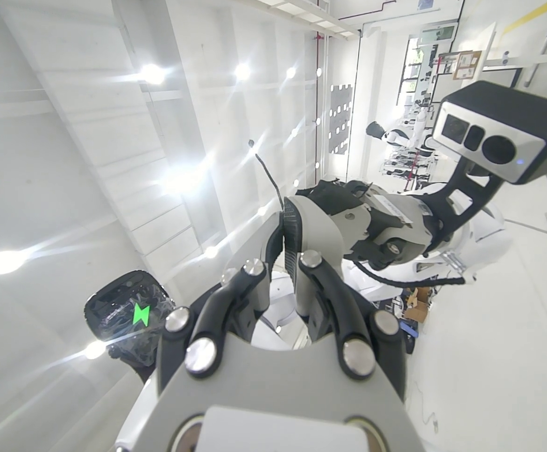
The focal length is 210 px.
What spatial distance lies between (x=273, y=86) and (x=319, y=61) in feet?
8.97

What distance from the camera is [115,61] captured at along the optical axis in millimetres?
3529

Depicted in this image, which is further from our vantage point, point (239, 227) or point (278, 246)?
point (239, 227)

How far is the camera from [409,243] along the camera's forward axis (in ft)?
0.52

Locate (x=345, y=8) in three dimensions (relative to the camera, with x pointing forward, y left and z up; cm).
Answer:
(601.5, -234.8, 704.0)

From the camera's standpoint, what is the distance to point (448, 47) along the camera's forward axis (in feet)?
14.97

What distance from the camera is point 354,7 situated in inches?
231.62

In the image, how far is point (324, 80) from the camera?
23.110 feet

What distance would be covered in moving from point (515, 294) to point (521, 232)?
0.54 metres

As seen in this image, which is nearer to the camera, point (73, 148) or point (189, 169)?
point (73, 148)

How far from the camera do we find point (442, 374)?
2673 millimetres

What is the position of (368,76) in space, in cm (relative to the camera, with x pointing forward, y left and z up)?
(620.7, -311.7, 487.7)

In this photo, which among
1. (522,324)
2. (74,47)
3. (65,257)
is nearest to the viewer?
(522,324)

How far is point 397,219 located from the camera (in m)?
0.15

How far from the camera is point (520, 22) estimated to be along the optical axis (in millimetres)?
2212

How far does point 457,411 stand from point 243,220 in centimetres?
548.5

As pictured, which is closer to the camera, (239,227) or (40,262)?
(40,262)

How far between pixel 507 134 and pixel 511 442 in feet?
7.69

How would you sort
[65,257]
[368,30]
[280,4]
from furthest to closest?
[368,30] > [280,4] > [65,257]

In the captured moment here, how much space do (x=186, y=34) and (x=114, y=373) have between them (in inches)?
281.98

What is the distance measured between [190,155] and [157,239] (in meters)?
2.13

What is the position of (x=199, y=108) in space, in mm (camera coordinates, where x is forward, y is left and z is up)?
(4478, 1639, 2627)

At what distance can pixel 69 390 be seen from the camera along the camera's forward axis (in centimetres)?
442.0
